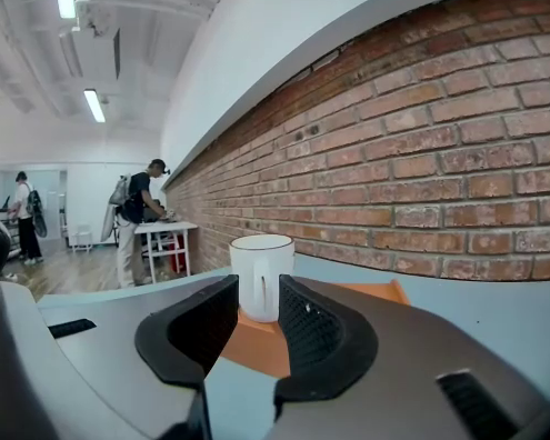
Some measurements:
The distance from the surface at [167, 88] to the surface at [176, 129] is 1.4 meters.
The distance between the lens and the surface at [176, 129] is 1.7 meters.
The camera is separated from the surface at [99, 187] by 2.7 meters.
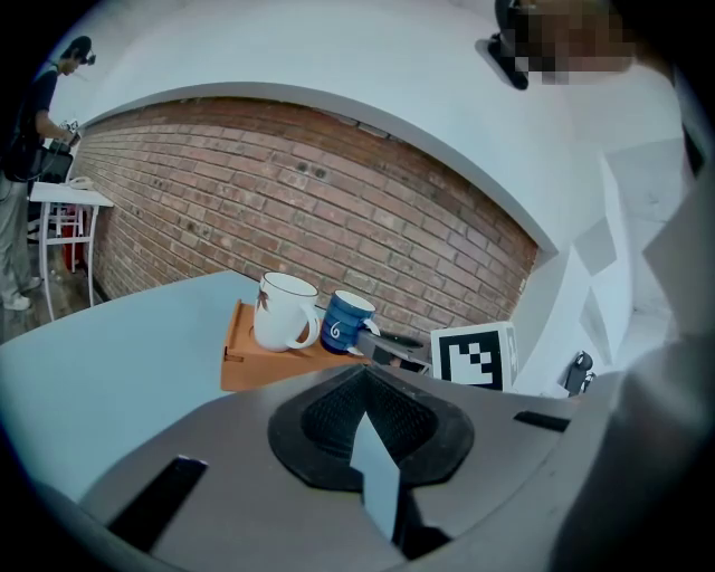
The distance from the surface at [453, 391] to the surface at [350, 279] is 0.5 meters.
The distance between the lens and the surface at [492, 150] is 0.4 meters.
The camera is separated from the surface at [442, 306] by 0.6 meters.
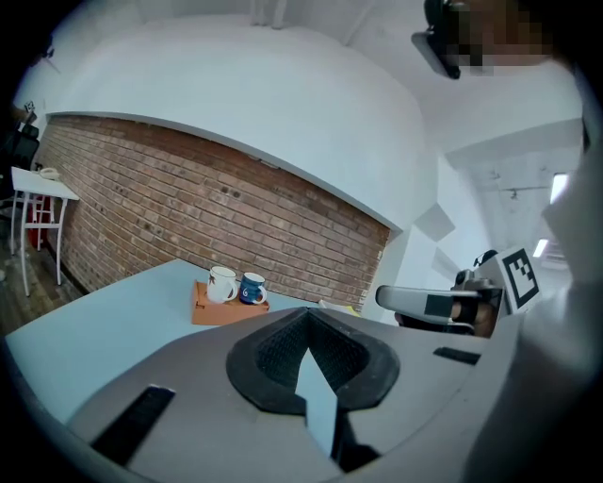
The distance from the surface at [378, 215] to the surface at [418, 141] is 0.9 meters.
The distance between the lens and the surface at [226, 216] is 0.7 meters.
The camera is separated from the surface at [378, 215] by 0.8 meters.
